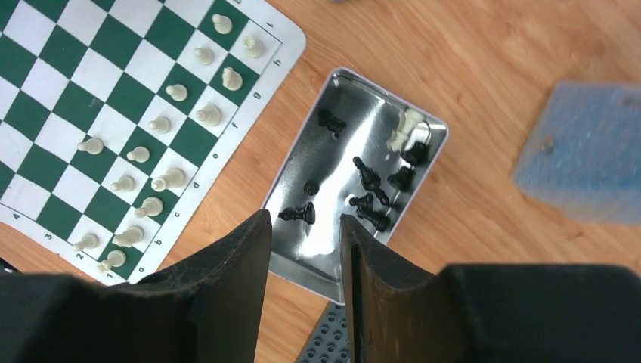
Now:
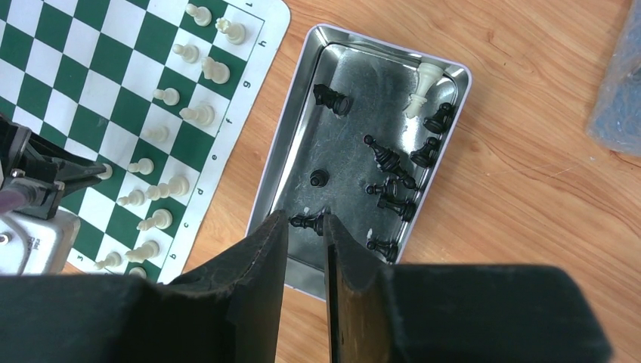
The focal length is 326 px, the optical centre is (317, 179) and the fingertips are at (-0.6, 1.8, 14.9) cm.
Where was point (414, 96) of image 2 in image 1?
[399, 133]
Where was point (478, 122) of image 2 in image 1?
[440, 160]
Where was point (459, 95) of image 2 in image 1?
[434, 140]
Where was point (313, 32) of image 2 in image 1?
[336, 72]
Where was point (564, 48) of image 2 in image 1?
[505, 116]
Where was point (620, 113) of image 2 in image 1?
[533, 172]
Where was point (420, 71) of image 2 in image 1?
[408, 115]
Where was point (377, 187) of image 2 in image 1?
[359, 200]
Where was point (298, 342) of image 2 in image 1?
[270, 323]
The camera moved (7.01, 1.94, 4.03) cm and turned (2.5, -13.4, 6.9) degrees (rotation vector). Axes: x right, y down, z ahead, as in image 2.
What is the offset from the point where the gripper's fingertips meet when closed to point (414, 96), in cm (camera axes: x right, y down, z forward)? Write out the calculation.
In image 1: (399, 133)
Lens distortion: small
Without the rotation = (399, 133) rotated by (-2.5, 13.4, -6.9) degrees = (480, 129)
Parallax in x = 480 - 414 = 66 px
Pixels from centre = 480 - 317 = 163 px
Depth = (focal length · move right - pixels from centre · move ahead) / parallax = (326 · 7.01 - 163 · 4.03) / 66 = (2285.26 - 656.89) / 66 = 1628.37 / 66 = 24.7 cm
Right of the camera = (x - centre x) · depth / focal length = (414 - 317) · 24.7 / 326 = 7.3 cm
Down from the camera = (y - centre y) · depth / focal length = (96 - 179) · 24.7 / 326 = -6.3 cm
Offset = (right, down, depth) - fingertips = (7.3, -6.3, 24.7) - (-0.6, 1.8, 14.9) = (7.9, -8.1, 9.8) cm
Is that point where the fingertips would close? no
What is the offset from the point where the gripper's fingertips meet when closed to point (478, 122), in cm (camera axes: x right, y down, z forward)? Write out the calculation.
In image 1: (440, 160)
Lens distortion: small
Without the rotation = (440, 160) rotated by (-2.5, 13.4, -6.9) degrees = (534, 151)
Parallax in x = 534 - 478 = 56 px
Pixels from centre = 534 - 317 = 217 px
Depth = (focal length · move right - pixels from centre · move ahead) / parallax = (326 · 7.01 - 217 · 4.03) / 56 = (2285.26 - 874.51) / 56 = 1410.75 / 56 = 25.2 cm
Right of the camera ≈ 12.6 cm
Down from the camera ≈ -4.5 cm
Offset = (right, down, depth) - fingertips = (12.6, -4.5, 25.2) - (-0.6, 1.8, 14.9) = (13.2, -6.3, 10.3) cm
Is that point where the fingertips would close? no
